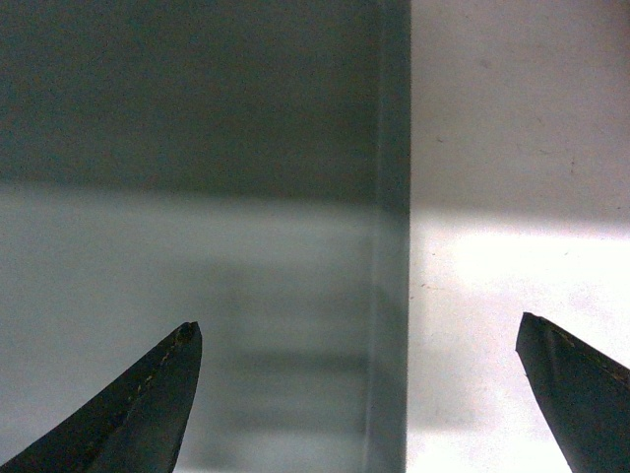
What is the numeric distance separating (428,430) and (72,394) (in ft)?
0.373

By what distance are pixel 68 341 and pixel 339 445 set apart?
0.095 m

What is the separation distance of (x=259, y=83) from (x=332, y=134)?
0.038 metres

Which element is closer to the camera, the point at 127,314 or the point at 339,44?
the point at 127,314

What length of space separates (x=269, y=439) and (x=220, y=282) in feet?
0.170

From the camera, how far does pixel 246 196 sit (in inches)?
5.71

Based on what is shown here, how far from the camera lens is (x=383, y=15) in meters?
0.170

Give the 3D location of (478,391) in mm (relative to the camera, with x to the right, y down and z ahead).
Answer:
(52, 48, 129)

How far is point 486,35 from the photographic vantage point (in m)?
0.178

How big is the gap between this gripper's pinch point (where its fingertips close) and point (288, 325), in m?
0.035

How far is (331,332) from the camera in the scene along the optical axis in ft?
0.440

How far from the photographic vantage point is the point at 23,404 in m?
0.124

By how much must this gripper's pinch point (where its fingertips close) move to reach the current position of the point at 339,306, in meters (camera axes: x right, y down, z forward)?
(-0.003, -0.002, 0.036)

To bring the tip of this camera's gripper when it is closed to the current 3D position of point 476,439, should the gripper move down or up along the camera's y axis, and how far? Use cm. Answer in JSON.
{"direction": "down", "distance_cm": 3.9}

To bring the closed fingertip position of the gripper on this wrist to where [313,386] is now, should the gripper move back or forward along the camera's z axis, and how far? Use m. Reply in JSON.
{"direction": "forward", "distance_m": 0.027}

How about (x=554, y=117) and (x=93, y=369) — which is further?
(x=554, y=117)

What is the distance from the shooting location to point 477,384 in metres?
0.130

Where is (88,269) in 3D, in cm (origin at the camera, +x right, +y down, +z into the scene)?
(-8.2, 0.8, 13.8)

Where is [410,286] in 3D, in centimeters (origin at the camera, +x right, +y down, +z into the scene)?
(3.2, 1.4, 13.8)

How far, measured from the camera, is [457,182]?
0.504 feet

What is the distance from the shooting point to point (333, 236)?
14.3 cm

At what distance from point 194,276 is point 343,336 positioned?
0.179 ft

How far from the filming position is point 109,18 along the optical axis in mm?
173

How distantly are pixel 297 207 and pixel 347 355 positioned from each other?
0.055 metres

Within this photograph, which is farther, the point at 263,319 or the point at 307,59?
the point at 307,59
